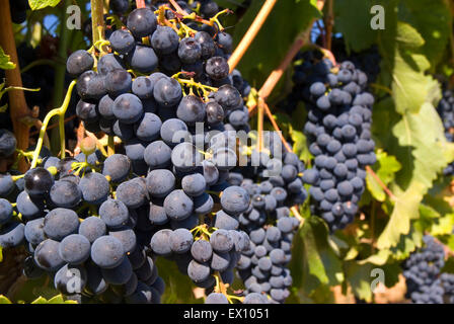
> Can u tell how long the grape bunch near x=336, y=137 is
around 5.5 inches
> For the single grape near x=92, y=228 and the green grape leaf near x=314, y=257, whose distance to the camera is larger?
the green grape leaf
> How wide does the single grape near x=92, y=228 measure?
around 0.5 inches
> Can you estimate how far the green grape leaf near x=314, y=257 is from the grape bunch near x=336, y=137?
around 4.3 inches
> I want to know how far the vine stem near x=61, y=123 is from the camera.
around 14.8 inches
